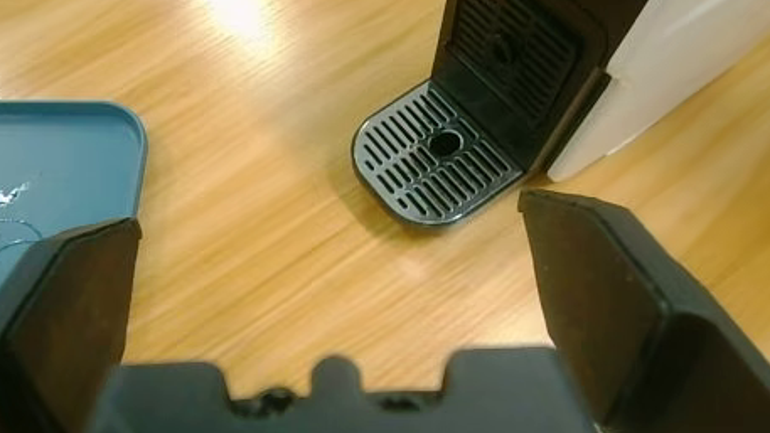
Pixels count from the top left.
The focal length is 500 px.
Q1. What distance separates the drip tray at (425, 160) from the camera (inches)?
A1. The depth is 11.3 inches.

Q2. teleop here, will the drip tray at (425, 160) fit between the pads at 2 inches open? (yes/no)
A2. no

